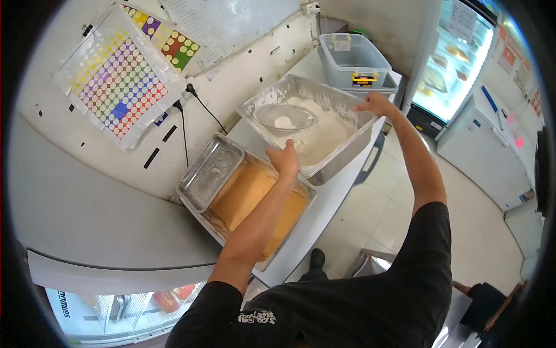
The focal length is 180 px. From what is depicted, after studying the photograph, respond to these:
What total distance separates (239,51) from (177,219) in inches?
35.23

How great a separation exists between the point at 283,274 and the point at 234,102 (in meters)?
0.890

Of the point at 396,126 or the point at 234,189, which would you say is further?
the point at 234,189

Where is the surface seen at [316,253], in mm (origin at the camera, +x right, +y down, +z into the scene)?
(299, 670, 1333)

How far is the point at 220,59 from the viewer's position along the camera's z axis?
67.4 centimetres

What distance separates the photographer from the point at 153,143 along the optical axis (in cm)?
63.7

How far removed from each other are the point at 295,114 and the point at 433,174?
0.618 metres

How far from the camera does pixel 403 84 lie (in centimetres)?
154.0

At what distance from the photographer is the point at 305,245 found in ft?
2.128

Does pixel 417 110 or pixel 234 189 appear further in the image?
pixel 417 110

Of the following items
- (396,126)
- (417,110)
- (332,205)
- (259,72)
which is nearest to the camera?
(396,126)

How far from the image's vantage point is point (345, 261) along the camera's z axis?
129.6 cm

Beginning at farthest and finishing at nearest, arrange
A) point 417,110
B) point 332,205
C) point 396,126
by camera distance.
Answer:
point 417,110
point 332,205
point 396,126

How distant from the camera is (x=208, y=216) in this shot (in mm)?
651

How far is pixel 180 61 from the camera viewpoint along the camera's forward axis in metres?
0.454

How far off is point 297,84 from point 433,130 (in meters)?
1.627

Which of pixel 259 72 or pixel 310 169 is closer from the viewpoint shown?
pixel 310 169

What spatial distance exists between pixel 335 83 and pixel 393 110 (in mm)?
386

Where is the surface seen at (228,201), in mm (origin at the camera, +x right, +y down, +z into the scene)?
(-221, 127, 731)

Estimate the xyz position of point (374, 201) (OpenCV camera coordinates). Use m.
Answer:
(0.843, 0.266, 1.417)

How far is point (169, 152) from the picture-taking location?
0.738 m

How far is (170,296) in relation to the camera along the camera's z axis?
60.3 cm

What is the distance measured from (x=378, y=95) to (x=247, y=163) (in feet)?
1.867
